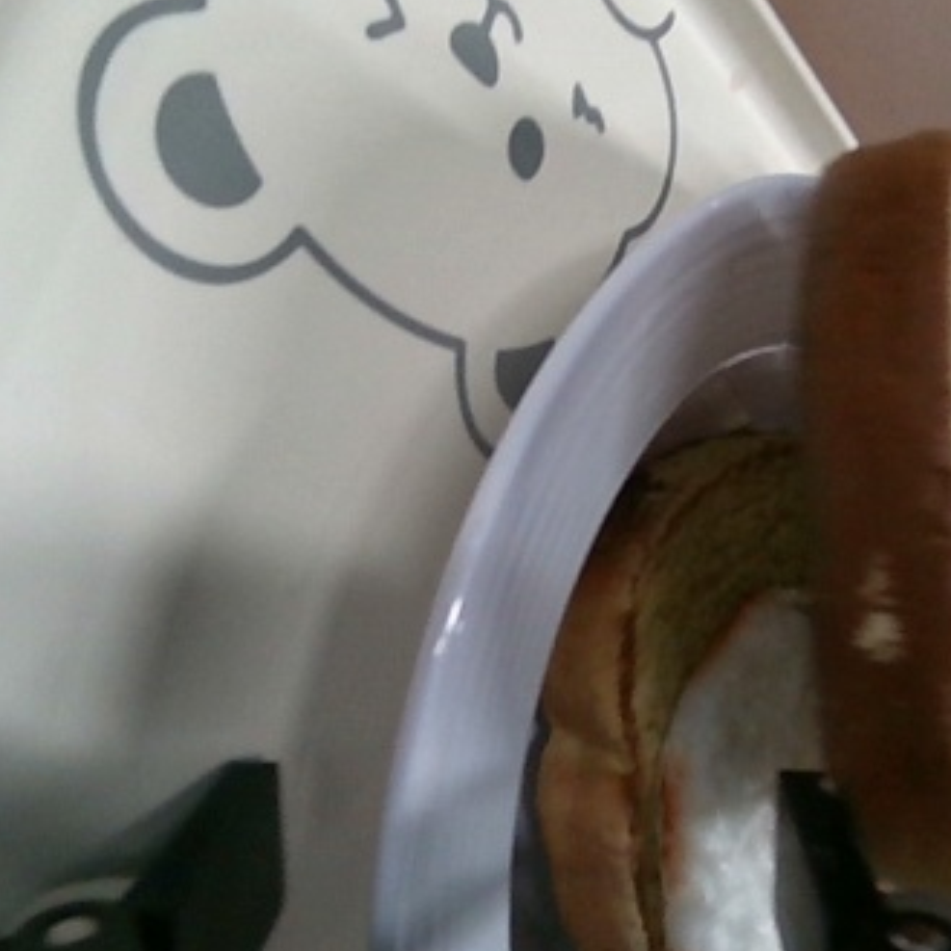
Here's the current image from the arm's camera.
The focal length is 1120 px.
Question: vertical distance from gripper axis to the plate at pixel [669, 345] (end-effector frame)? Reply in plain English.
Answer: Measured in the wrist cam image, the plate at pixel [669, 345]'s vertical distance from the end effector's aim line is 3 inches up.

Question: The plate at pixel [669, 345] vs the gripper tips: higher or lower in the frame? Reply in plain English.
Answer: The plate at pixel [669, 345] is higher in the frame.

